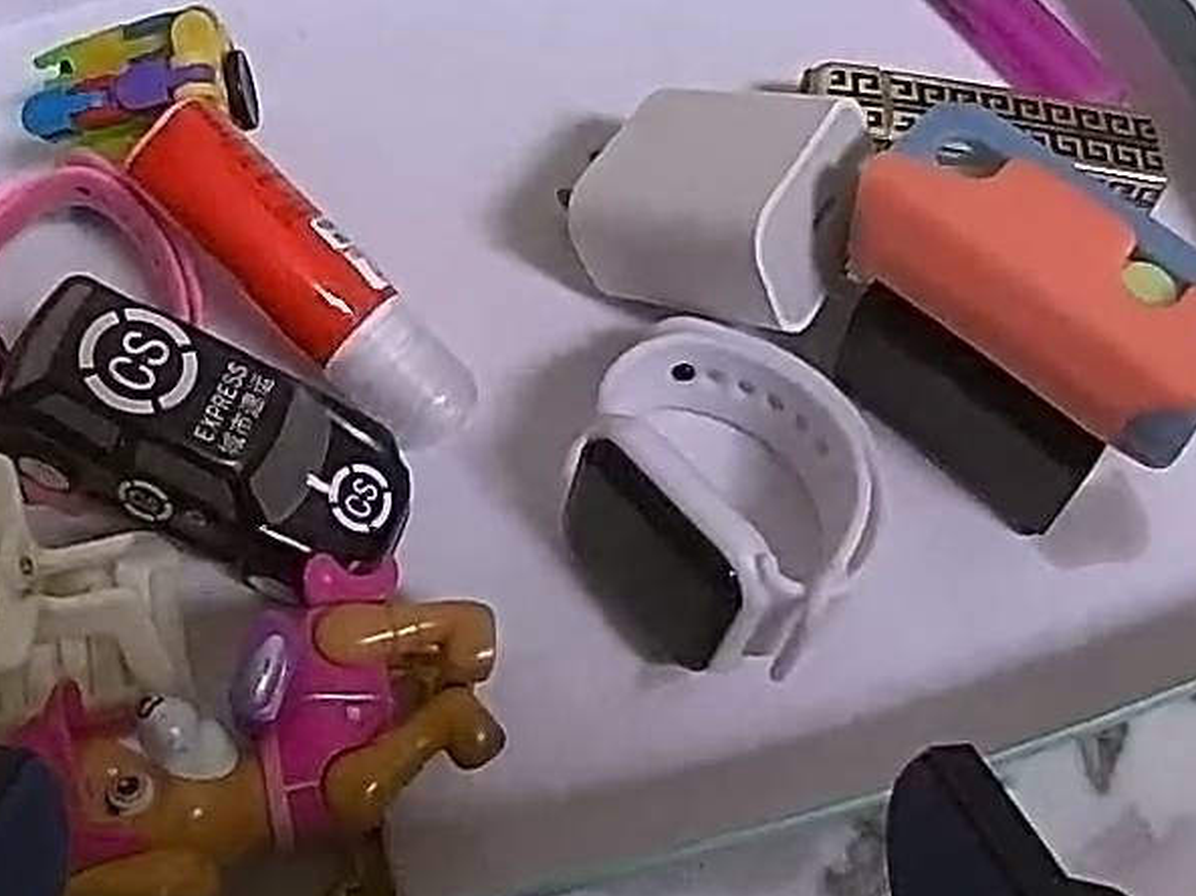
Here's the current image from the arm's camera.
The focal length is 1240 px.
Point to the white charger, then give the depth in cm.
[708, 208], 20.2 cm

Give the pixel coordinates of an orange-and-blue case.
[1051, 279]

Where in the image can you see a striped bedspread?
No striped bedspread in view, so I can't say.

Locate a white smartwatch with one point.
[719, 521]

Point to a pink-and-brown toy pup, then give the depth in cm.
[275, 763], 17.5 cm

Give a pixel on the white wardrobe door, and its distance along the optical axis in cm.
I can't answer that: there isn't a white wardrobe door in the photo.

